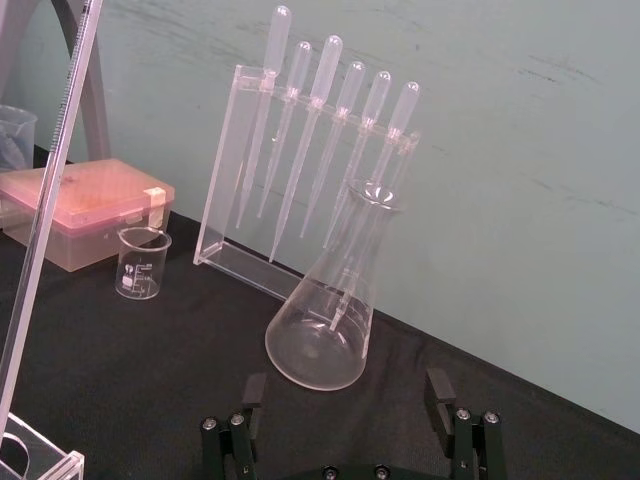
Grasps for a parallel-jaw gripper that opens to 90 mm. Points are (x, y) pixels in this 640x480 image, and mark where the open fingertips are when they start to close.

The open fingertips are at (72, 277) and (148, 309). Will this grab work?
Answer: No

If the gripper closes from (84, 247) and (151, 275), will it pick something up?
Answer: No

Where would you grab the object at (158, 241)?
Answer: [[100, 264], [179, 271]]

